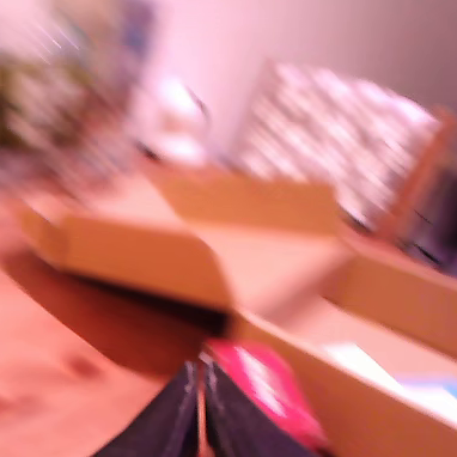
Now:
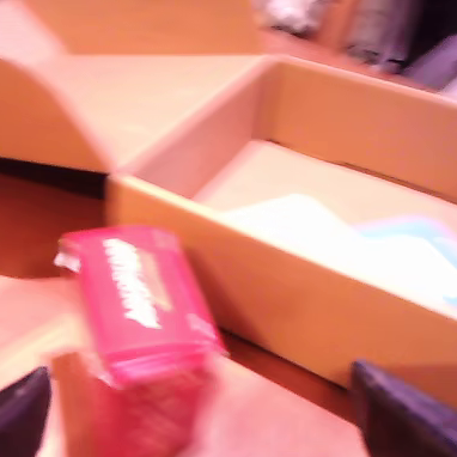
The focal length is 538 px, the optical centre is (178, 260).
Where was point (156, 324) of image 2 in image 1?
[284, 414]
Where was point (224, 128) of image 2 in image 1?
[309, 292]
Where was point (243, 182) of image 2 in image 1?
[318, 335]
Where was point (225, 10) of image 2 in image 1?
[313, 209]
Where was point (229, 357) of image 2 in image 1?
out of view
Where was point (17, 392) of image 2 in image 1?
on the gripper
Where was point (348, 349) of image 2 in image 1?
out of view
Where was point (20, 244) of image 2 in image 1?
[153, 355]
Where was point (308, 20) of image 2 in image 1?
[363, 218]
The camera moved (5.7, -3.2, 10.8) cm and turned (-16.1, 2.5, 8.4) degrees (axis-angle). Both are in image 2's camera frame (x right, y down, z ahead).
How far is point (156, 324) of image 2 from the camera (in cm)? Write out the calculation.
Match in image 1: (284, 414)
Lens distortion: small
With the camera's turn undone = (284, 414) rotated by (16.1, -2.5, -8.4) degrees = (266, 244)
Shift in x = 266 - 156 = 110 px
Pixels from centre = 266 - 178 = 88 px
Depth = (focal length × move right - pixels from centre × move ahead) / shift = (538 × 5.7 - 88 × 10.8) / 110 = (3066.6 - 950.4) / 110 = 2116.2 / 110 = 19.2 cm
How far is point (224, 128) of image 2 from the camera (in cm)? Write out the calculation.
Match in image 1: (309, 292)
Lens distortion: small
With the camera's turn undone = (309, 292) rotated by (16.1, -2.5, -8.4) degrees = (280, 121)
Shift in x = 280 - 224 = 56 px
Pixels from centre = 280 - 178 = 102 px
Depth = (focal length × move right - pixels from centre × move ahead) / shift = (538 × 5.7 - 102 × 10.8) / 56 = (3066.6 - 1101.6) / 56 = 1965 / 56 = 35.1 cm
